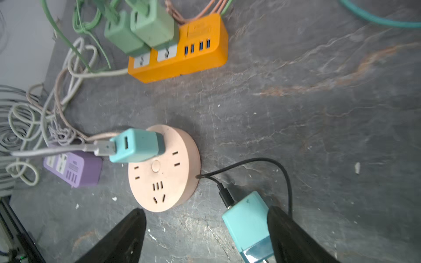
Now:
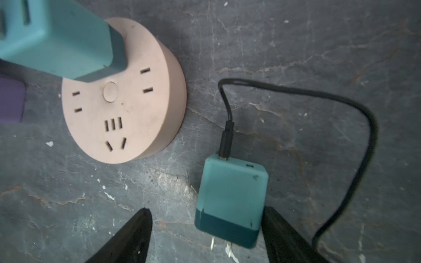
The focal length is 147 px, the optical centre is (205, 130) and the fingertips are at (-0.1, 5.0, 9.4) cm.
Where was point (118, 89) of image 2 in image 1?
[160, 164]
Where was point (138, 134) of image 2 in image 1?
[172, 192]
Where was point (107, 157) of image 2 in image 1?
[154, 207]
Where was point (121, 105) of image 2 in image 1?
[162, 174]
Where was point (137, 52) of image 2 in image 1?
[170, 143]
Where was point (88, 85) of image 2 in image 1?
[143, 162]
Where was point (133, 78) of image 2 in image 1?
[168, 157]
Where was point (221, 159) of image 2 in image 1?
[229, 208]
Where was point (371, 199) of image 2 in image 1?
[335, 232]
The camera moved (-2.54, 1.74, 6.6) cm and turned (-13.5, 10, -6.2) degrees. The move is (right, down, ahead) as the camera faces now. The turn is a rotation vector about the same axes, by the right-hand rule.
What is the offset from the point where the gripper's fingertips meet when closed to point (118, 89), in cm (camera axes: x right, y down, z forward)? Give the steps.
Match in image 1: (160, 164)
Lens distortion: small, but non-square pixels can throw off triangulation
Depth by eye ≈ 10.7 cm
Right of the camera ≈ -6.3 cm
Down from the camera ≈ -2.8 cm
Offset = (right, down, depth) - fingertips = (-6.3, -2.8, 10.7) - (-0.1, 5.0, 9.4) = (-6.2, -7.8, 1.3) cm
Between the fingers? no
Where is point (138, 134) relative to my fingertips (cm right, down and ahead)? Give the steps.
Match in image 1: (172, 192)
Lens distortion: small, but non-square pixels can throw off triangulation
Depth by eye ≈ 10.3 cm
Right of the camera = (x - centre x) · depth / focal length = (138 - 205) · 10.3 / 147 = -4.7 cm
Down from the camera = (y - centre y) · depth / focal length = (134 - 130) · 10.3 / 147 = 0.3 cm
Offset = (right, down, depth) - fingertips = (-4.7, 0.3, 10.3) - (-0.1, 5.0, 9.4) = (-4.6, -4.7, 0.9) cm
Between the fingers? no
